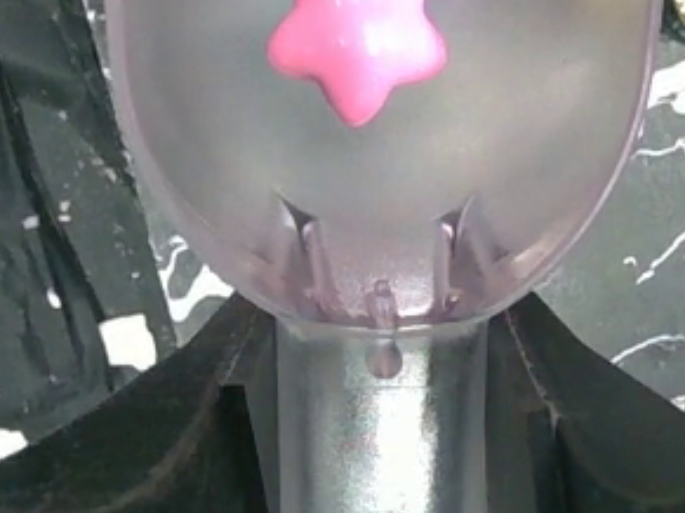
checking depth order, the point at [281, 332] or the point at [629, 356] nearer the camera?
point at [281, 332]
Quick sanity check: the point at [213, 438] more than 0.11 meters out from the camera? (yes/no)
no
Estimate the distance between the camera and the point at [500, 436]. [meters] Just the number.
0.100
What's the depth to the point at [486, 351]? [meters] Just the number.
0.114
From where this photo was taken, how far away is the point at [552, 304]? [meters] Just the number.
0.353
